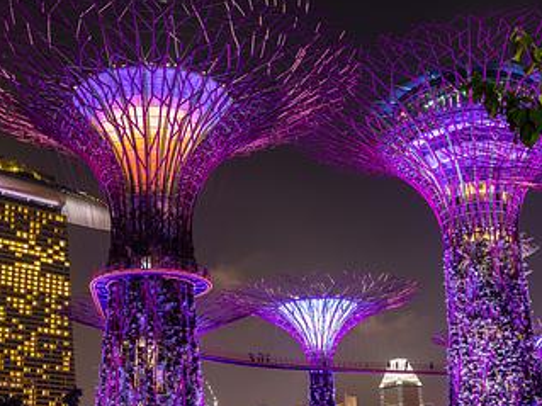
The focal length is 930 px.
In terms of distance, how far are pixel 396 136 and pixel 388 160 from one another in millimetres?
1570

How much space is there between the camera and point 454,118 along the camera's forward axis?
40276mm

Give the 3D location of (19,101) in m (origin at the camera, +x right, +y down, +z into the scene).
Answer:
(-9.07, -3.67, 33.44)

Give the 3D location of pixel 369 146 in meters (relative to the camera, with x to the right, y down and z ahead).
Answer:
(4.41, -2.50, 41.79)

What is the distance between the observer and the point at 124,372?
3386 cm

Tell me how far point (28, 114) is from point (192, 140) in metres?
6.11

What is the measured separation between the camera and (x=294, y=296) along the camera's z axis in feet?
208

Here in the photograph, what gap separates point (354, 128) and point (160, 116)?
10.3m

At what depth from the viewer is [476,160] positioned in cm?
4099

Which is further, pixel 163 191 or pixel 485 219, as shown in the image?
pixel 485 219

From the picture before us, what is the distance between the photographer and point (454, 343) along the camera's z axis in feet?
135

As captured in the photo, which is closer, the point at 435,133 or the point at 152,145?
the point at 152,145

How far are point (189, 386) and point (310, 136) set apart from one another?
13.2 m

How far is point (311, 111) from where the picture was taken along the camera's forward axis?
120 ft

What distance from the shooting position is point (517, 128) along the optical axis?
22.7 feet

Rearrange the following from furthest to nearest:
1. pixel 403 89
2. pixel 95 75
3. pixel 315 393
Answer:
pixel 315 393 → pixel 403 89 → pixel 95 75

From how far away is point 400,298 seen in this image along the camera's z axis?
62.2 m

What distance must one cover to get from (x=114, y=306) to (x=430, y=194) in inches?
631

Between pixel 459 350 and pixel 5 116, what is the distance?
21.6 m

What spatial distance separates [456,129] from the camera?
40.6 m

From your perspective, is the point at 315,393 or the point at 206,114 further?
the point at 315,393

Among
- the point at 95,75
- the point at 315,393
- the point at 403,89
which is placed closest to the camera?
the point at 95,75

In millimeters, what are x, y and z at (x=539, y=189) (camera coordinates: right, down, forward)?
(12668, -629, 44030)
